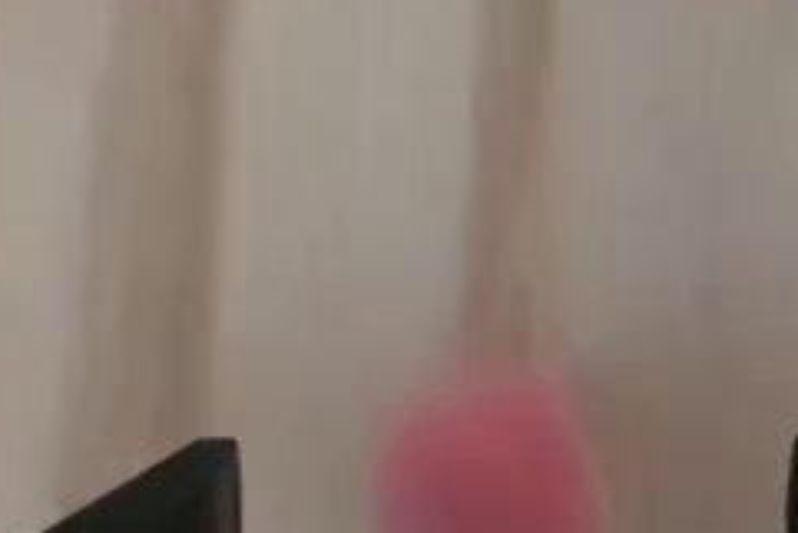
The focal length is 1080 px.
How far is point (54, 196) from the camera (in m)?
0.171
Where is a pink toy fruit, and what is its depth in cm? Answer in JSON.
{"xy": [488, 511], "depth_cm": 15.2}
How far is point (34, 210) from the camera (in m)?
0.172
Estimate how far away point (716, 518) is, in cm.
14.5
